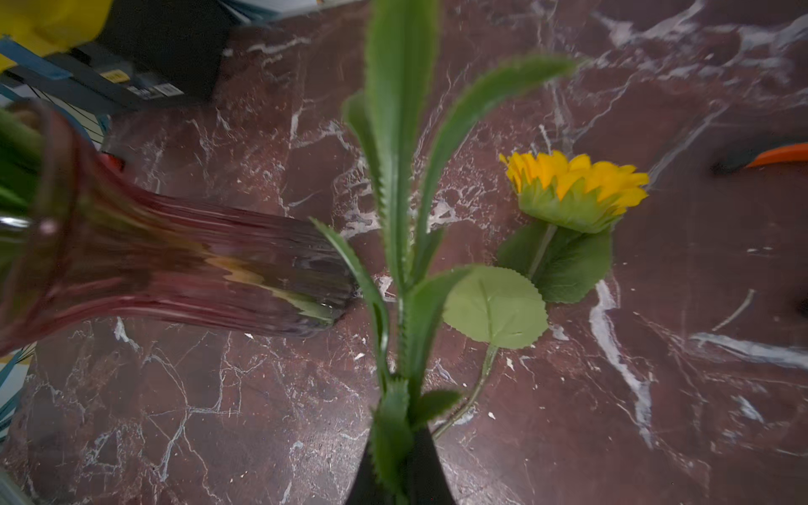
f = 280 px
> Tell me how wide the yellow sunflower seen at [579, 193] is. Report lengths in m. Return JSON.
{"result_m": 0.046}
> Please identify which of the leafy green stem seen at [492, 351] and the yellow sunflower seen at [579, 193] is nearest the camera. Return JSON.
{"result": "yellow sunflower"}
